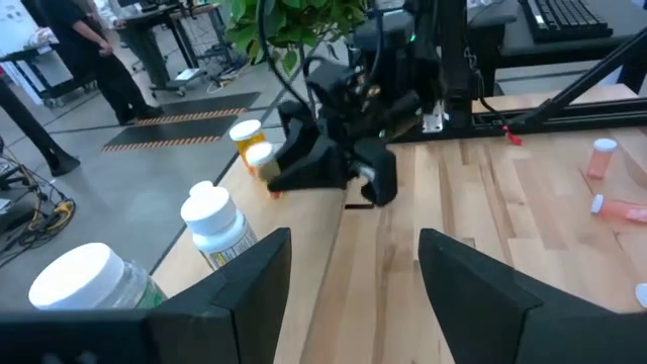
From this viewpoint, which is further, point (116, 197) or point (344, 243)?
point (116, 197)

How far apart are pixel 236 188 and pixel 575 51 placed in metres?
0.880

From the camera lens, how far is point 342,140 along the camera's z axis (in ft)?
1.108

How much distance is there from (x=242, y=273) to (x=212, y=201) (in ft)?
0.729

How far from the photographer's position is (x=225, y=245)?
11.13 inches

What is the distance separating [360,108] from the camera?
0.332m

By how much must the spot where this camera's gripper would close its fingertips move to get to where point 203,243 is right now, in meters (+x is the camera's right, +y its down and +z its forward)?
(-0.115, 0.031, 0.169)

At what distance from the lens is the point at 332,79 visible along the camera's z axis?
31.7 centimetres

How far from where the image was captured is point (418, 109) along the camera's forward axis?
0.383 meters

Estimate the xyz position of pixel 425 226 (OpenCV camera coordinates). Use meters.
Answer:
(0.158, 0.067, 0.524)

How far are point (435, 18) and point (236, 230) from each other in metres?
0.353

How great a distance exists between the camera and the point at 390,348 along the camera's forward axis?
1.267 feet

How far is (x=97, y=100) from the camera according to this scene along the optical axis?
15.363ft

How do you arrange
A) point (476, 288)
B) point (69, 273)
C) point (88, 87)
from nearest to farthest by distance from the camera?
point (476, 288)
point (69, 273)
point (88, 87)

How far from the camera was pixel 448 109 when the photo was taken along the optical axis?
68.5cm

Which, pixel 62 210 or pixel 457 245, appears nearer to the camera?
pixel 457 245

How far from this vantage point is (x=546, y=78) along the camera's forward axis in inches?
94.10

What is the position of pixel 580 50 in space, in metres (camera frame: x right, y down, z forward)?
(0.621, -0.330, 0.792)

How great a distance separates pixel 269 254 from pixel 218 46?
16.365 ft

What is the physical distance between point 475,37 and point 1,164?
149.79 inches

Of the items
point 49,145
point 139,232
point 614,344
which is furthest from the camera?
point 49,145

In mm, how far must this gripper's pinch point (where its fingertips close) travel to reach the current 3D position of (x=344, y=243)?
430

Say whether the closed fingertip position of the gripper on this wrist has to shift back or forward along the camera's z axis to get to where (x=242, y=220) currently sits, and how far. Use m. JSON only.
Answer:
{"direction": "forward", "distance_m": 0.188}

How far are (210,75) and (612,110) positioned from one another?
174.64 inches

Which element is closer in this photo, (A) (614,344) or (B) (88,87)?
(A) (614,344)

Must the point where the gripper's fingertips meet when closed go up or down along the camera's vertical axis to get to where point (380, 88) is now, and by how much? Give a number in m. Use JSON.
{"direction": "up", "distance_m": 0.125}

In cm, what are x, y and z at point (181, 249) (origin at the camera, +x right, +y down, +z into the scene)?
(-17.0, 7.5, 38.2)
